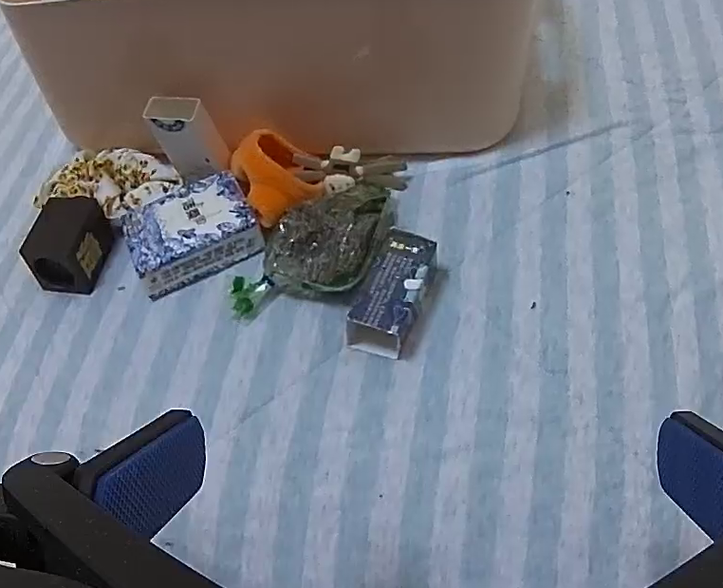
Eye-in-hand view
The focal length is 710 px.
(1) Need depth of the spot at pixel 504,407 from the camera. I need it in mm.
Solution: It's about 285 mm away.
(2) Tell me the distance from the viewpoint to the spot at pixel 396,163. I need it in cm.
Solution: I'd say 35.8 cm.
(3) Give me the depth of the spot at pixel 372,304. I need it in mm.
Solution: I'd say 294 mm.
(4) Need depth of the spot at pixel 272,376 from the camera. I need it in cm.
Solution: About 30.7 cm from the camera.
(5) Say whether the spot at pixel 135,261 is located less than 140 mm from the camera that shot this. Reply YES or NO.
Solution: NO
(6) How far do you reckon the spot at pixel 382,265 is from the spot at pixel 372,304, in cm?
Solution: I'd say 2.0 cm.
